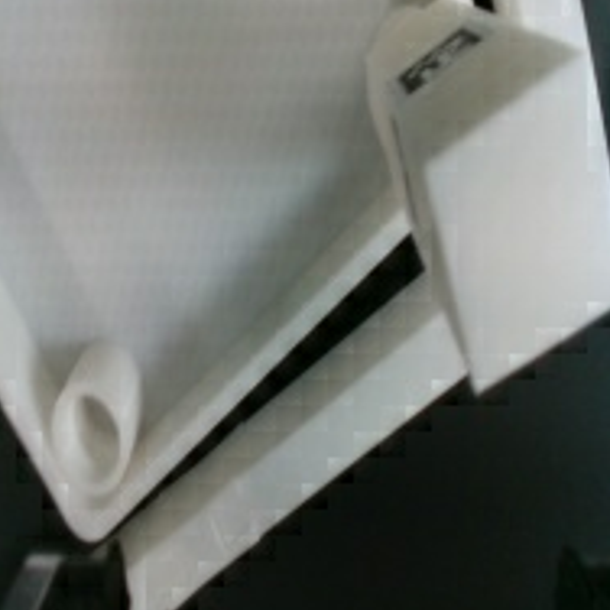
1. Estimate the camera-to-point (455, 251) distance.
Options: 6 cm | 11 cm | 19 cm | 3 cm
11 cm
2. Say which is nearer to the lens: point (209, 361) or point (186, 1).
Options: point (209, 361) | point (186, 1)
point (186, 1)
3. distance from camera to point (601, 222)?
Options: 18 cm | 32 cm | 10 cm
10 cm
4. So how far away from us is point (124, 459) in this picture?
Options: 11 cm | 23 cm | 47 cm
23 cm
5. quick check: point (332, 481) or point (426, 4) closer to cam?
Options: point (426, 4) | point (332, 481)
point (426, 4)
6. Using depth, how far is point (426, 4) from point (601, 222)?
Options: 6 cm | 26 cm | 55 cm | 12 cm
12 cm
